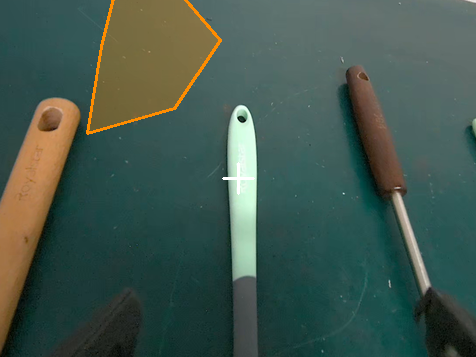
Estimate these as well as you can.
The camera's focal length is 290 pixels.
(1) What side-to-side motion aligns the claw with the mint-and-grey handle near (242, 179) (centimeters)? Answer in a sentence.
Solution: It comes to 2.4 centimeters left.
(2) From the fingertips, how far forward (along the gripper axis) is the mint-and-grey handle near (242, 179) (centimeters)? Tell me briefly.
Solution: About 8.7 centimeters along the axis.
